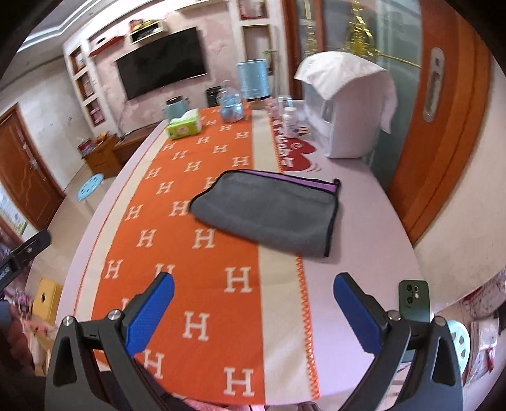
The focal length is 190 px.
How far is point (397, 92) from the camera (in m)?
0.297
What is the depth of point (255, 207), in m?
0.404
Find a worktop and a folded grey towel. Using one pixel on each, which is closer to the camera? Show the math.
Worktop: pixel (364, 253), depth ≈ 31.6 cm
Folded grey towel: pixel (269, 212), depth ≈ 39.1 cm
Depths: 31.6 < 39.1
Closer: worktop
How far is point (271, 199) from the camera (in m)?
0.414
